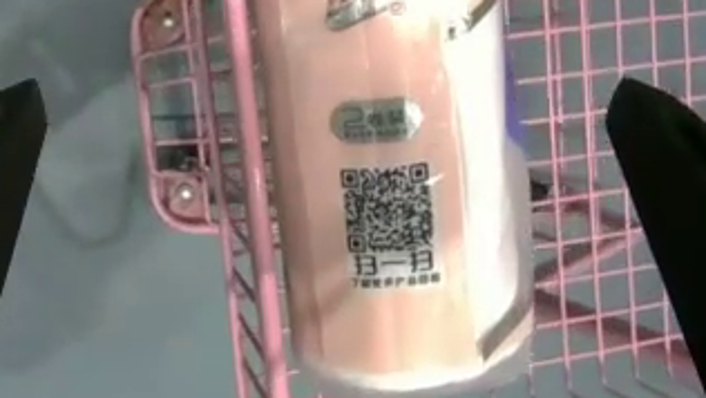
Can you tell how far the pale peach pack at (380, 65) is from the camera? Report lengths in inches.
9 inches
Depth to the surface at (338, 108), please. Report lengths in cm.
22 centimetres
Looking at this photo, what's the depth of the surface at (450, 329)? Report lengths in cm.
23 centimetres
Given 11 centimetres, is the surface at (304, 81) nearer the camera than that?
no
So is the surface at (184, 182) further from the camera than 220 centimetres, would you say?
no
